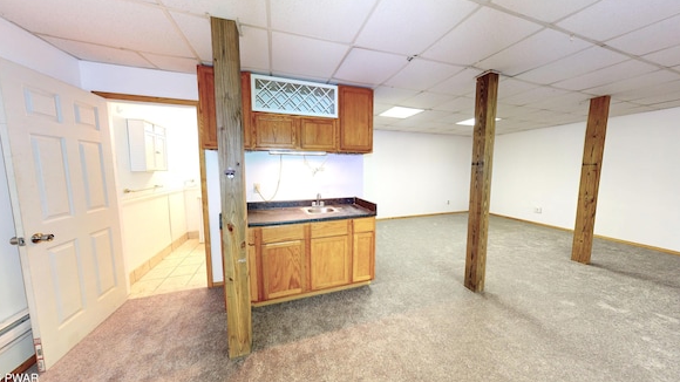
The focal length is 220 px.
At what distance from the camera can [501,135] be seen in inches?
255

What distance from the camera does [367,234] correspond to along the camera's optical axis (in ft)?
8.92

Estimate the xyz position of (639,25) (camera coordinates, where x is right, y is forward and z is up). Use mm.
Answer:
(2191, 1602, 1216)

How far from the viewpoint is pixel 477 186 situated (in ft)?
8.53

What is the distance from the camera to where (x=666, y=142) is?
3.85m

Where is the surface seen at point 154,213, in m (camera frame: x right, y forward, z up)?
(-2.81, 3.42, -0.34)

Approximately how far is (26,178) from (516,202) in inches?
330

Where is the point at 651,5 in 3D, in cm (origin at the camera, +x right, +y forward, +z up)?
(201, 141, 120)

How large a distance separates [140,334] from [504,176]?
8.00 metres

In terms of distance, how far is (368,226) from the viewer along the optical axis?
2.71 metres

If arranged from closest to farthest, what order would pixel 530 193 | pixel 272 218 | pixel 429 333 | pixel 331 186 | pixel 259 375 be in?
pixel 259 375
pixel 429 333
pixel 272 218
pixel 331 186
pixel 530 193

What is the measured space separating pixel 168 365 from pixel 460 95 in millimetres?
4295

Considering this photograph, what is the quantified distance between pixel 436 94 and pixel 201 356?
3.87m

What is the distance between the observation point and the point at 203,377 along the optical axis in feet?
5.34

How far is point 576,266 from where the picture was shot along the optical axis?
338cm

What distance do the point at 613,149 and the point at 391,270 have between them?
5.19m

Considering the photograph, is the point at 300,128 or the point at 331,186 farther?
the point at 331,186

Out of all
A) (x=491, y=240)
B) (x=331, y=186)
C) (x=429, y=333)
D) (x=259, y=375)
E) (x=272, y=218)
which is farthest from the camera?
(x=491, y=240)

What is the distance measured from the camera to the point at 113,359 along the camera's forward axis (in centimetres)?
178

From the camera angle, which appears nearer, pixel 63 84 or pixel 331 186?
pixel 63 84

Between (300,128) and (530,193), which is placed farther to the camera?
(530,193)

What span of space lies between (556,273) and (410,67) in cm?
345

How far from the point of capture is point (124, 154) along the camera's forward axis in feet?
9.45
